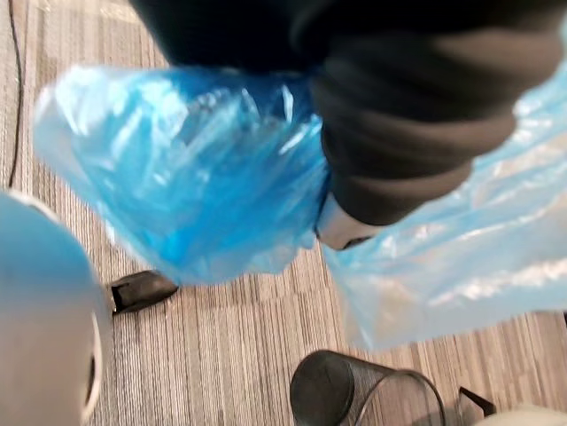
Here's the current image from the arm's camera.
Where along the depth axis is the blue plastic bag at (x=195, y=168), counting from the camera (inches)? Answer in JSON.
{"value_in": 3.4}
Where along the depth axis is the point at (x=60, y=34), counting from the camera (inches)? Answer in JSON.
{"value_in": 21.9}
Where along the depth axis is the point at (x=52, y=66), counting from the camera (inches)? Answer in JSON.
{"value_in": 21.3}
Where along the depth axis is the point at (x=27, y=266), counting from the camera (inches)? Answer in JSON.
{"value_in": 6.7}
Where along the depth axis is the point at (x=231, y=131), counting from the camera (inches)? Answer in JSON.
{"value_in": 3.2}
